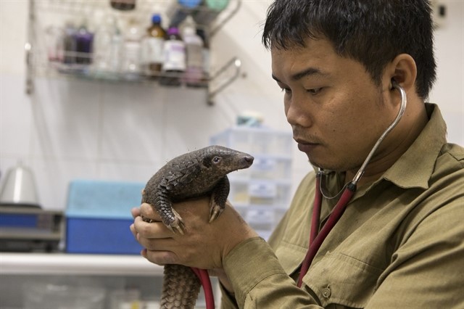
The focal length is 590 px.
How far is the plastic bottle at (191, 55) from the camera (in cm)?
276.4
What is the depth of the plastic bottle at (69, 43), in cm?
262.7
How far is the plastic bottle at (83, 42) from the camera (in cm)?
263.1
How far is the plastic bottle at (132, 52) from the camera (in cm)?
268.4
